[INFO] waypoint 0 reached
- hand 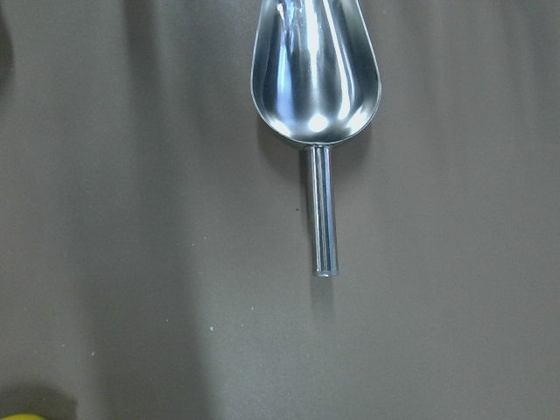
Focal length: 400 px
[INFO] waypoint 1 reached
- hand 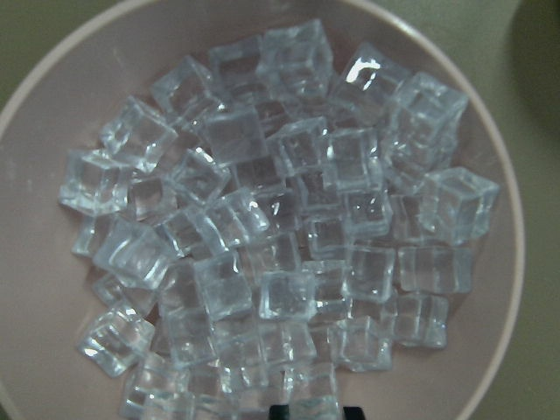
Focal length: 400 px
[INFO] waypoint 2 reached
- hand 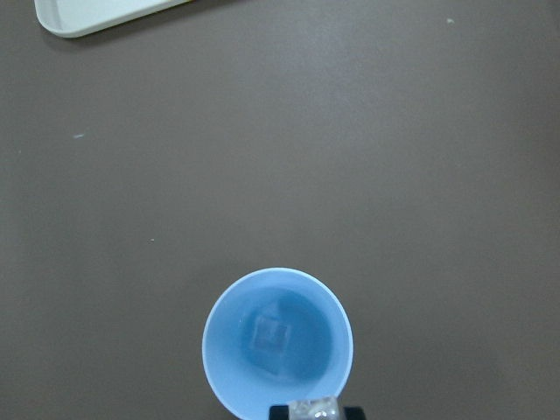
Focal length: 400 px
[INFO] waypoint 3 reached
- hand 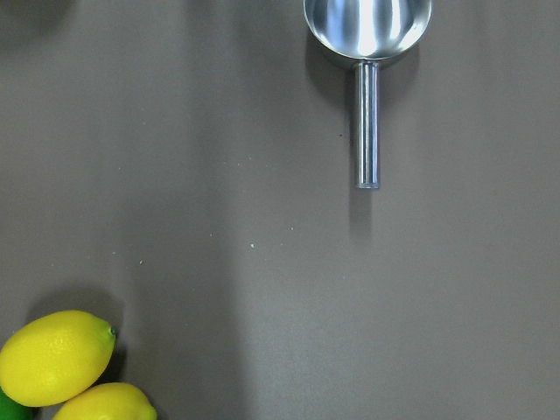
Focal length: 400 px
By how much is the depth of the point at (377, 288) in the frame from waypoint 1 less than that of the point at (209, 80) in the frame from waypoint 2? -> 6.5 inches
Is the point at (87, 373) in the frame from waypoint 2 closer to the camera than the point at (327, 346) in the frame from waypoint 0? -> yes
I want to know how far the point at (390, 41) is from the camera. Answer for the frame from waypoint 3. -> 12.5 inches
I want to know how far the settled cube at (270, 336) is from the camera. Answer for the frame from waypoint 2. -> 10.7 inches
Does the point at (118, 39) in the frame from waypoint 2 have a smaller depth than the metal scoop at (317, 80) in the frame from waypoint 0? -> no
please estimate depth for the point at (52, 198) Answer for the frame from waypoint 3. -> 13.8 inches
